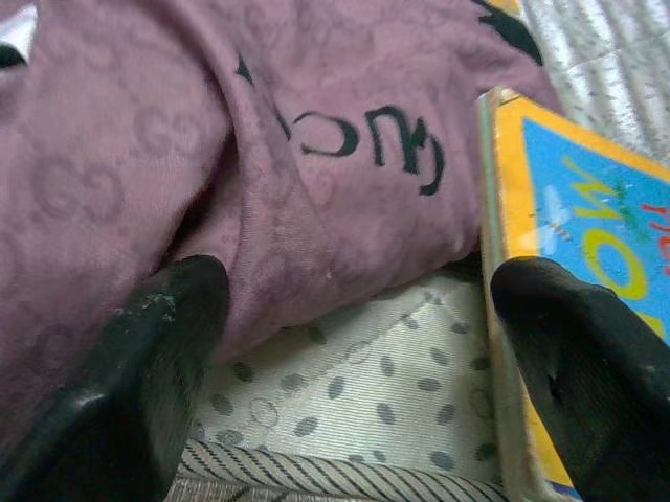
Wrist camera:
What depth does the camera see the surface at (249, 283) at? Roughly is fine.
100 mm.
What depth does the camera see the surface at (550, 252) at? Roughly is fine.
140 mm.
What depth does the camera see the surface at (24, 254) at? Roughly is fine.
75 mm.
